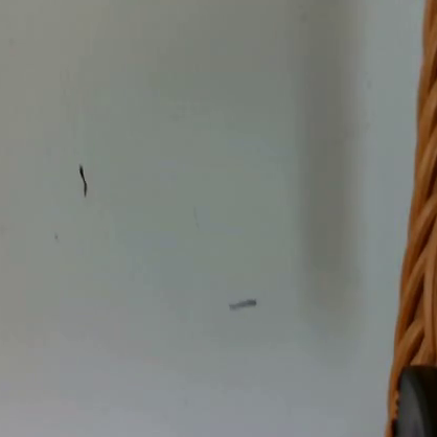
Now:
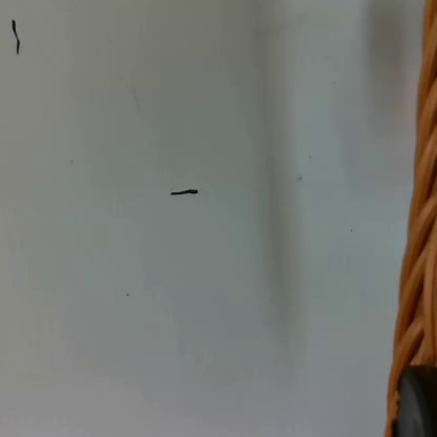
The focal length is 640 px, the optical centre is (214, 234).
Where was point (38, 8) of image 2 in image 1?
[103, 150]
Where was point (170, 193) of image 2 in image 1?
[230, 306]
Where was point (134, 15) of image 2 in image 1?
[195, 143]
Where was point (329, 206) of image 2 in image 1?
[388, 301]
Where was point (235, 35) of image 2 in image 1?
[295, 147]
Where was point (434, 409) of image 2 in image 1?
on the gripper
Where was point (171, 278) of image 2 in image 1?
[231, 386]
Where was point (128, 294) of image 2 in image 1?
[189, 405]
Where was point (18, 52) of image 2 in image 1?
[85, 195]
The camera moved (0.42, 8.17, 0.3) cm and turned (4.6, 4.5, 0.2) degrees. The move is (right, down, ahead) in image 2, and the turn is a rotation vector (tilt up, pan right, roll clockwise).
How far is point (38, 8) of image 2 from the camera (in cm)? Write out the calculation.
Match in image 1: (103, 150)
Lens distortion: small
Without the rotation = (103, 150) rotated by (-4.6, -4.5, -0.2) degrees = (51, 201)
Shift in y = 201 - 8 = 193 px
Pixels from centre = 201 - 234 = -33 px
Depth = (focal length · move down - pixels from centre · move ahead) / shift = (640 · 8.17 - (-33) · 0.3) / 193 = (5228.8 - (-9.9)) / 193 = 5238.7 / 193 = 27.1 cm
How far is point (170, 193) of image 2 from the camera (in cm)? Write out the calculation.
Match in image 1: (230, 306)
Lens distortion: small
Without the rotation = (230, 306) rotated by (-4.6, -4.5, -0.2) degrees = (180, 359)
Shift in y = 359 - 193 = 166 px
Pixels from centre = 359 - 234 = 125 px
Depth = (focal length · move down - pixels from centre · move ahead) / shift = (640 · 8.17 - 125 · 0.3) / 166 = (5228.8 - 37.5) / 166 = 5191.3 / 166 = 31.3 cm
